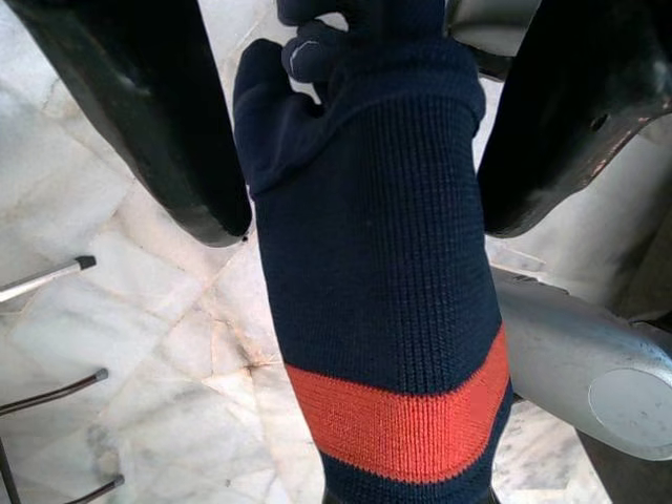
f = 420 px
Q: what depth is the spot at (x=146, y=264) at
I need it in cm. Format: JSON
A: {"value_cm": 89.1}
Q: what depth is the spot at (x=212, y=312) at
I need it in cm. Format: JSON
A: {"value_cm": 95.0}
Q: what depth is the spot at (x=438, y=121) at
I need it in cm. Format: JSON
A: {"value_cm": 7.1}
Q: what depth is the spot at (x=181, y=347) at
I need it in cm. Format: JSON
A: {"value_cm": 98.0}
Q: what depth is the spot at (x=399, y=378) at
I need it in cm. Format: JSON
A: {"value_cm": 7.5}
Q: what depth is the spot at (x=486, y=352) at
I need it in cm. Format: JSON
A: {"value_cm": 7.9}
